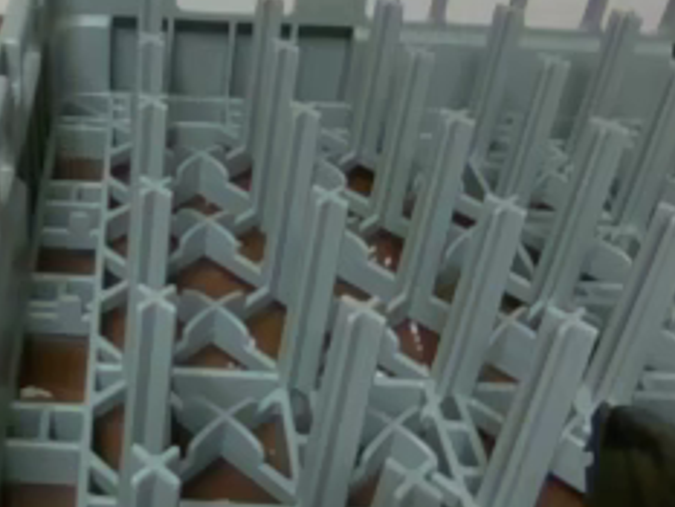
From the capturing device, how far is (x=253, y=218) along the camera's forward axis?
16.52 inches

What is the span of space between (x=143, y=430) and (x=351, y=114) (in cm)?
24.0

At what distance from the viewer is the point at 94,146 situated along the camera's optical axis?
435 mm

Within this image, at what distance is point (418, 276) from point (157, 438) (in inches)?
5.66

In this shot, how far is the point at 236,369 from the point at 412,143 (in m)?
0.145

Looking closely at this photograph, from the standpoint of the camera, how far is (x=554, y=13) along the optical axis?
1.791ft

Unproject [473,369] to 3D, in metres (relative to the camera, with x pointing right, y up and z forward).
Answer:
(0.043, -0.038, 0.343)

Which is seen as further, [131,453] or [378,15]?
[378,15]

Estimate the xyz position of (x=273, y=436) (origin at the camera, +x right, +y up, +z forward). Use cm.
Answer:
(-2.2, -5.9, 31.9)

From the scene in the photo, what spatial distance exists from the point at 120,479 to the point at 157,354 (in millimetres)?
55

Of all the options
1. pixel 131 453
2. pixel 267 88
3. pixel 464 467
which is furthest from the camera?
pixel 267 88

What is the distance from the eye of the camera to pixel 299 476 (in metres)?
0.295

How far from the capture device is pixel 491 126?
45.4cm

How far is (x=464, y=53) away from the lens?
45.0cm

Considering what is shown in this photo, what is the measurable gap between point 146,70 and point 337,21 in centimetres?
9.5

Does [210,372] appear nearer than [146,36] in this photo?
Yes

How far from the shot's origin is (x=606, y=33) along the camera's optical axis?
43.5 cm

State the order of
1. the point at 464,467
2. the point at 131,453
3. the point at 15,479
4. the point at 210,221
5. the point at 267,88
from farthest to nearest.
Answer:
the point at 267,88 > the point at 210,221 > the point at 464,467 > the point at 15,479 > the point at 131,453

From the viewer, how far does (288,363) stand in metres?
0.335

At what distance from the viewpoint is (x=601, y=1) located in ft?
1.530

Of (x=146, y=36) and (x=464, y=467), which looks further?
(x=146, y=36)

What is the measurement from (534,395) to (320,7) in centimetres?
23.6

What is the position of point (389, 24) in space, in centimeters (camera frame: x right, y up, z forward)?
(2.3, 10.6, 44.5)
